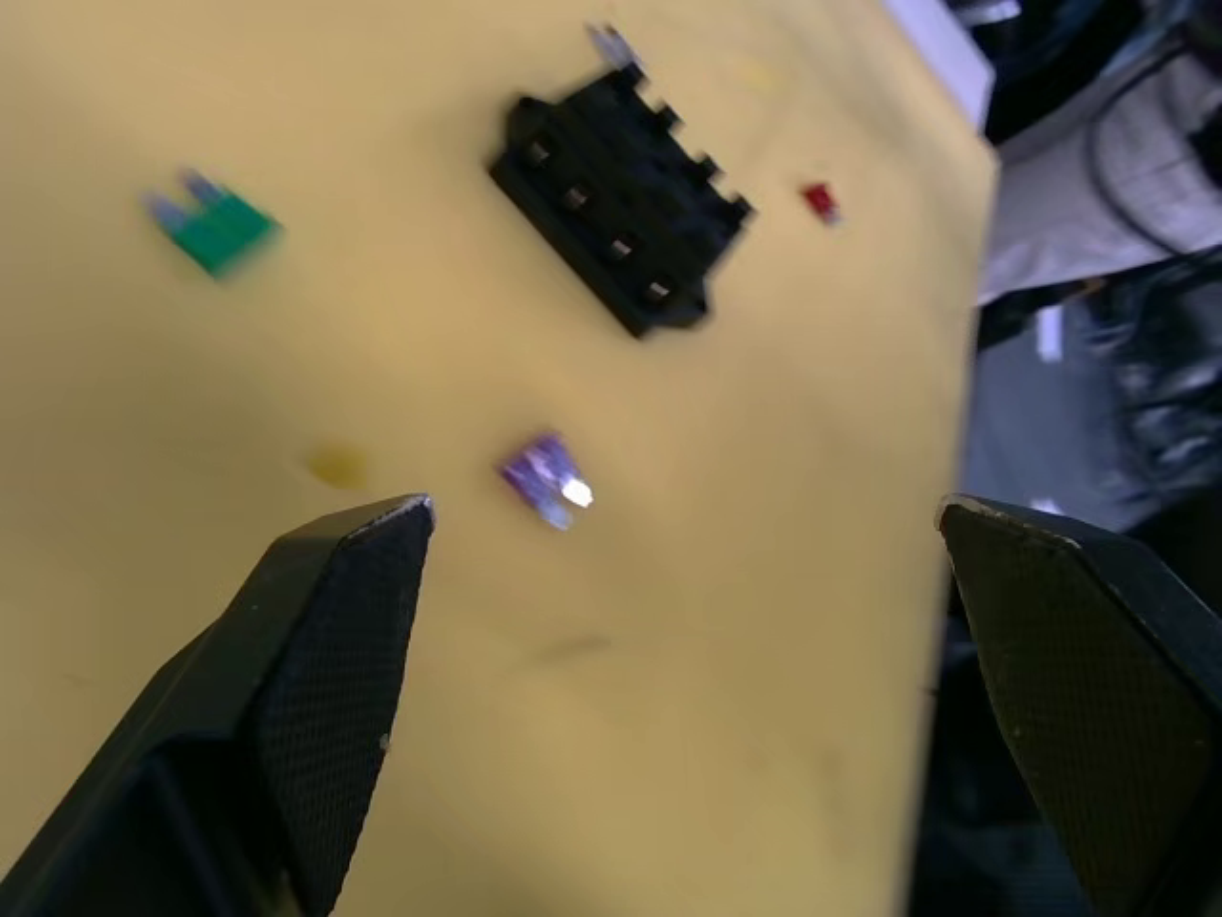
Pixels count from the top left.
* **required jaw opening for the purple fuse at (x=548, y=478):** 2.0 centimetres.
